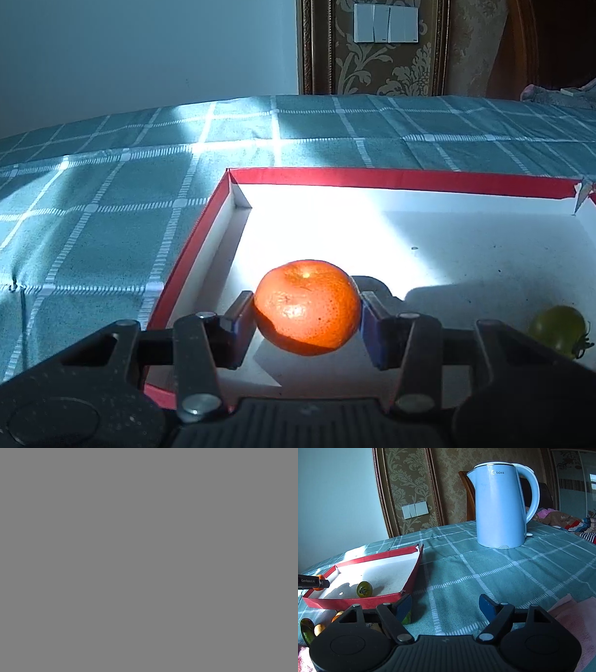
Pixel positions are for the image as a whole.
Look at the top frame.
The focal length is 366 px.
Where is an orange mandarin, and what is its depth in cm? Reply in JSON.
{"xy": [307, 307], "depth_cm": 13.2}
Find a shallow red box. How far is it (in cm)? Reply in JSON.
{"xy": [397, 179], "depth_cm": 27.3}
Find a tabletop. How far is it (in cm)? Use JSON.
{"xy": [75, 218], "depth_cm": 28.2}
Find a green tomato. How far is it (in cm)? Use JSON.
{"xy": [559, 329], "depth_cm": 14.8}
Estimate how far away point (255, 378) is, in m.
0.167
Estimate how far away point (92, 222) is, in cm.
27.8
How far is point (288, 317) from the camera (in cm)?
13.3
